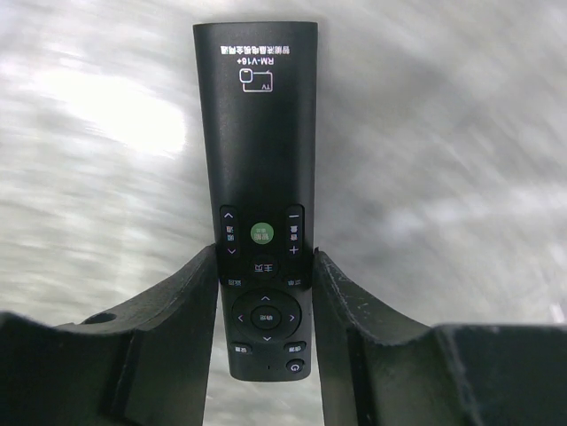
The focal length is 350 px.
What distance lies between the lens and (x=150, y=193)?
0.474ft

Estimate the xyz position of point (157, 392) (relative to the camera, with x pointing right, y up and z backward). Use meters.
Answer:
(-0.027, -0.038, -0.075)

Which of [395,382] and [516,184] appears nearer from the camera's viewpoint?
[395,382]

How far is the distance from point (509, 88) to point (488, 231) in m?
0.067

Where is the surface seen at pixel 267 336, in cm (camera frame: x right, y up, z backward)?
(-0.6, -5.4, -15.4)

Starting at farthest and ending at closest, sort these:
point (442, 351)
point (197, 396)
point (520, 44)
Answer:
point (520, 44)
point (197, 396)
point (442, 351)

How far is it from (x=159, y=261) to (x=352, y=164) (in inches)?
3.83

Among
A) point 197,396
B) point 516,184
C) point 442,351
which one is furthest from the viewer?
point 516,184

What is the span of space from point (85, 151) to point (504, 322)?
23.2 centimetres

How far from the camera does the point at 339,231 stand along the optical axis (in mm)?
161

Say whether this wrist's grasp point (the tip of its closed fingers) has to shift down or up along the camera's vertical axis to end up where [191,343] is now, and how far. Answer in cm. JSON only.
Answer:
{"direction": "down", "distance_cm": 2.0}

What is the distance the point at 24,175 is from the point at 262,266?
0.102 m

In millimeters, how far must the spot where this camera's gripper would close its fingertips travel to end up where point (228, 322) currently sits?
36

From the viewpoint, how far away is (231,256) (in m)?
0.139

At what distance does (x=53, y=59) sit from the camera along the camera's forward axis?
0.390 ft

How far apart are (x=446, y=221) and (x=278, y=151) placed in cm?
9.2

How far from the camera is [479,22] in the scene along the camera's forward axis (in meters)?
0.125

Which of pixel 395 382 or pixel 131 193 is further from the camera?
pixel 131 193

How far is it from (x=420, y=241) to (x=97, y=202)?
0.482ft

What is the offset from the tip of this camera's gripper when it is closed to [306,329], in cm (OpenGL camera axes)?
(1.7, -3.4, -0.6)

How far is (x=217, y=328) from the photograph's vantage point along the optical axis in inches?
7.13

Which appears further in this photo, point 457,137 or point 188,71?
point 457,137

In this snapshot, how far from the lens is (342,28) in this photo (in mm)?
122

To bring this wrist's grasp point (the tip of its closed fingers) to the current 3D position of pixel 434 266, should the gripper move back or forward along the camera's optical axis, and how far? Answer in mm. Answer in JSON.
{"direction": "forward", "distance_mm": 26}

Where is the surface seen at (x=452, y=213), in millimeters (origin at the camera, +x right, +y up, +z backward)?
(80, 1, -162)

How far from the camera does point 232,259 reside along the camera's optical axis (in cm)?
14.0

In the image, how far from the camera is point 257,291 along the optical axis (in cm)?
14.5
